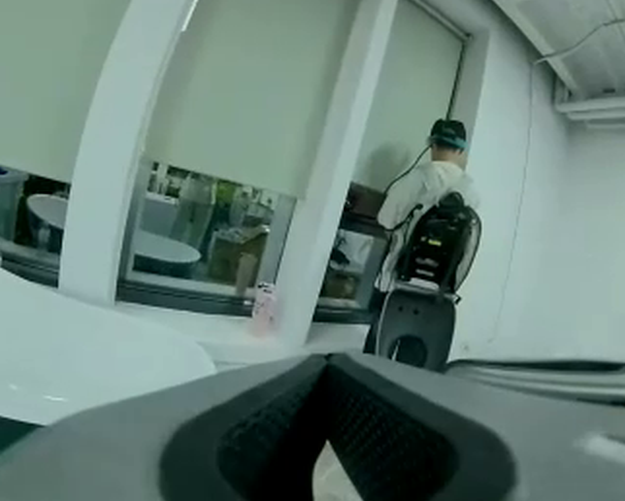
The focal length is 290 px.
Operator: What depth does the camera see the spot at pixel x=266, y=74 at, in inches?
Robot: Estimated at 48.1 in.
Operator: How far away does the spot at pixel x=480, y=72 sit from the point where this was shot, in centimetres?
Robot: Roughly 147.2 cm from the viewpoint.
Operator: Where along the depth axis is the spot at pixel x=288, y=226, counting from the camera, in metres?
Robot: 1.667 m.
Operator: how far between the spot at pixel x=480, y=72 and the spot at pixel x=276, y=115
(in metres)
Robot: Roughly 1.327 m.
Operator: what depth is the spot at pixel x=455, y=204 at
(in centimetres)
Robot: About 103.5 cm from the camera.
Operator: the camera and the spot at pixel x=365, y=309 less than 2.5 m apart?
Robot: Yes
